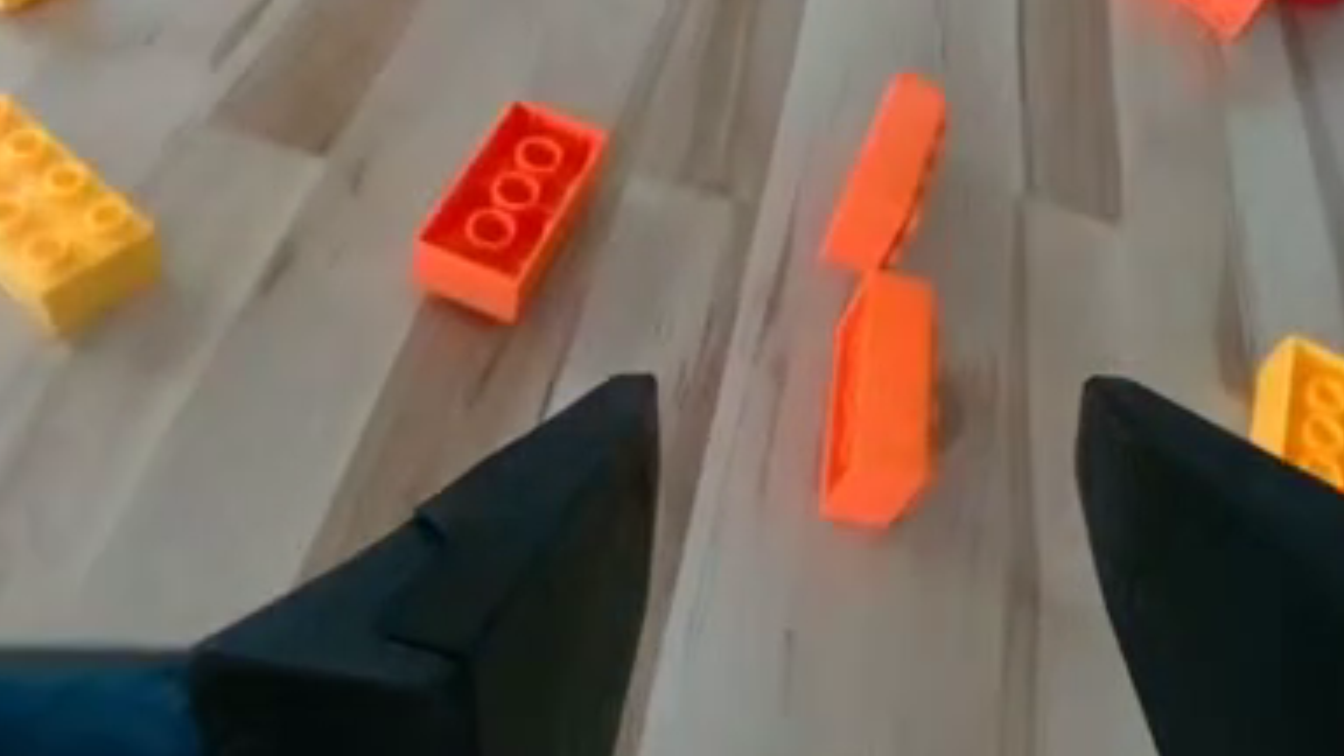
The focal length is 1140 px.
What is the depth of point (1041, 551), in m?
0.323
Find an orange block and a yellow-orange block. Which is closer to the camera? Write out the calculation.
Orange block: pixel (883, 348), depth ≈ 31.6 cm
Yellow-orange block: pixel (19, 204), depth ≈ 28.5 cm
Compare the depths: 28.5 < 31.6
Closer to the camera: yellow-orange block
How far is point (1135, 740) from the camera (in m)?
0.295
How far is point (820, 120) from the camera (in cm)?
41.1
